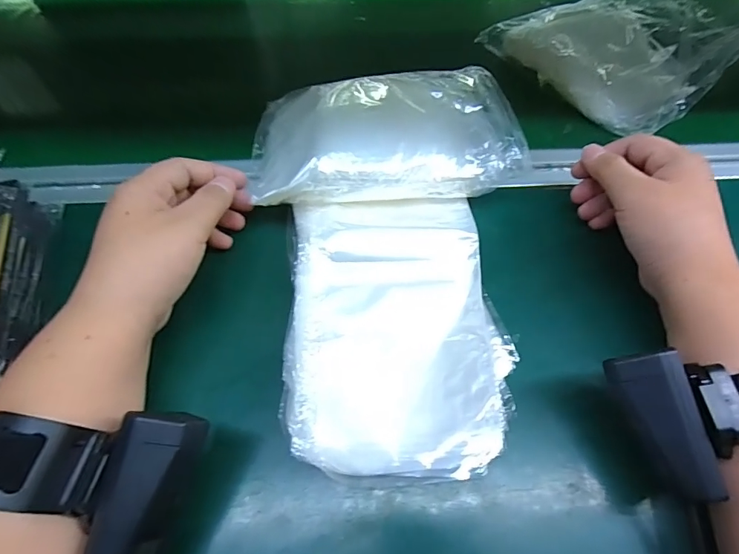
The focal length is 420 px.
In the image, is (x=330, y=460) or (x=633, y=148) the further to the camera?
(x=633, y=148)

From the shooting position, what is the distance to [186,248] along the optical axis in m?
0.26

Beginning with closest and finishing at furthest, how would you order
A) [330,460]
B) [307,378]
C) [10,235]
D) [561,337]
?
[330,460], [307,378], [561,337], [10,235]

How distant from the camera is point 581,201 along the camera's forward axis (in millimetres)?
299

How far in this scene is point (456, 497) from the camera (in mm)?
223

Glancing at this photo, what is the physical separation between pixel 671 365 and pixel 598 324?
73 millimetres

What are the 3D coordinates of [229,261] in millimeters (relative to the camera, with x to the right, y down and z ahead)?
(-101, -11, 319)

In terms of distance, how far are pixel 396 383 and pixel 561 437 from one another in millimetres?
101

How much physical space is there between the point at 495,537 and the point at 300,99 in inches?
13.40

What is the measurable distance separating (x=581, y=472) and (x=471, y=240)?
0.15 meters

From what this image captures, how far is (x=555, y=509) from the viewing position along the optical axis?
216mm

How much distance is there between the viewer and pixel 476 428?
0.22 m

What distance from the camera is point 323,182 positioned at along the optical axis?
292 millimetres

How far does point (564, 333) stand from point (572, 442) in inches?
2.68

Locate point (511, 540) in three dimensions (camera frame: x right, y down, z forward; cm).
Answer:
(7.4, 13.6, 21.2)

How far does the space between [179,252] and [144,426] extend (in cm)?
9.7

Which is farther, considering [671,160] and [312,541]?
[671,160]

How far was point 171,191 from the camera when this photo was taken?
10.96 inches

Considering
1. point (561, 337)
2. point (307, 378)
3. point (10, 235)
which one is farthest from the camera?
point (10, 235)

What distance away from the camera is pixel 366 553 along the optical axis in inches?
8.43

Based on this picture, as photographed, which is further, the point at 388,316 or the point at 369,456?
the point at 388,316

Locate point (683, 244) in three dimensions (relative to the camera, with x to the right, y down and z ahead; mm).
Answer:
(176, -18, 220)

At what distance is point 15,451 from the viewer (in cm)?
19.2
